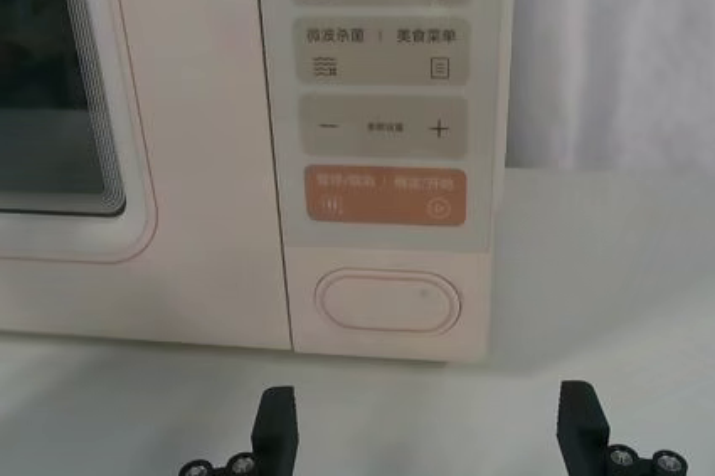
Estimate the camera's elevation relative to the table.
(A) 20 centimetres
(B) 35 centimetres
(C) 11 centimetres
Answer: A
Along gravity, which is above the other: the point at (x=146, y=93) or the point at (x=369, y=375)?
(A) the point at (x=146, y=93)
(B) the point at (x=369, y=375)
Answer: A
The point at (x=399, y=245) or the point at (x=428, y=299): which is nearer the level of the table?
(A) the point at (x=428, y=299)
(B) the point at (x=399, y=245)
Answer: A
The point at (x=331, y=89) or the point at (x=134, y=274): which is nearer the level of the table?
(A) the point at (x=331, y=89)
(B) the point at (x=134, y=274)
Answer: B
